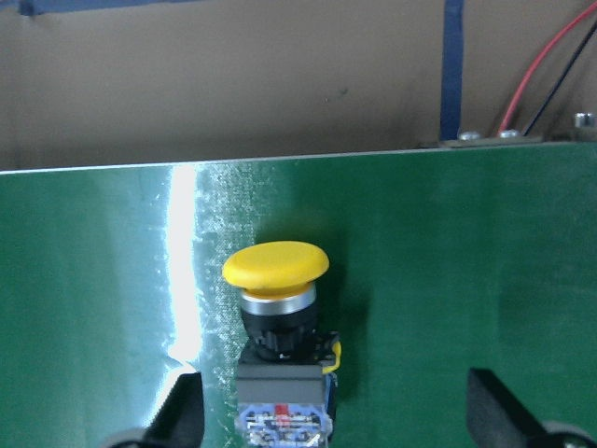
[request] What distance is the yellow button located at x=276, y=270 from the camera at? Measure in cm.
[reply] 16
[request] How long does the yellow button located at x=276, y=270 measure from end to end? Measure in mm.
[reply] 40
